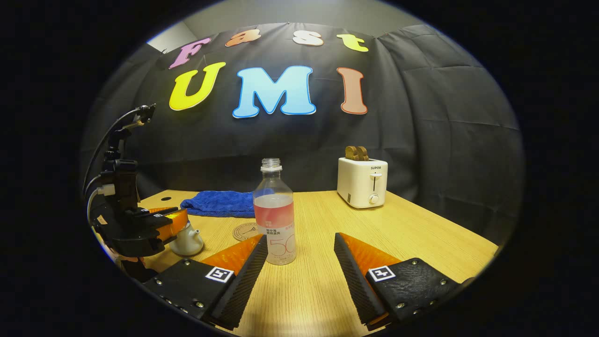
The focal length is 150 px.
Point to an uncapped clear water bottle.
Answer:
(275, 219)

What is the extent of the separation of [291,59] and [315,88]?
22.9cm

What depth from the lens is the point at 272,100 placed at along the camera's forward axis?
0.55 metres

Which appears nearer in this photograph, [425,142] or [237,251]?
[237,251]

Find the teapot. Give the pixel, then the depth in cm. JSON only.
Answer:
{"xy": [187, 241], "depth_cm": 18.5}

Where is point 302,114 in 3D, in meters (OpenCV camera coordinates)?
(0.007, -0.266, 0.566)

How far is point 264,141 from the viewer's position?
1.920 feet

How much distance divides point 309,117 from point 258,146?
0.25 metres

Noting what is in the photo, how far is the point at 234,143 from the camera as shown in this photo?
58.2cm

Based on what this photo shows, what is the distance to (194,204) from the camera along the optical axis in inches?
15.52

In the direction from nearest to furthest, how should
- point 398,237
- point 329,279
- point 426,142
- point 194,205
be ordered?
point 329,279 → point 398,237 → point 194,205 → point 426,142

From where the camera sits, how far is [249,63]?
1.662 feet

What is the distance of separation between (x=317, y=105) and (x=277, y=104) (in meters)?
0.16

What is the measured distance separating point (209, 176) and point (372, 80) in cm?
95.3

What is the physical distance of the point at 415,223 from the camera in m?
0.28

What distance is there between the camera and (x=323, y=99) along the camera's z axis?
555 millimetres

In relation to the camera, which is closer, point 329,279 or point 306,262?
point 329,279

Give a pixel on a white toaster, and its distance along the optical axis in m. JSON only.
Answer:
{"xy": [362, 182], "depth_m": 0.397}

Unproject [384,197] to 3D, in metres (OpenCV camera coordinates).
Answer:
(0.256, 0.087, 0.402)

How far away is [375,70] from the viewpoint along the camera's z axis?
0.54 m
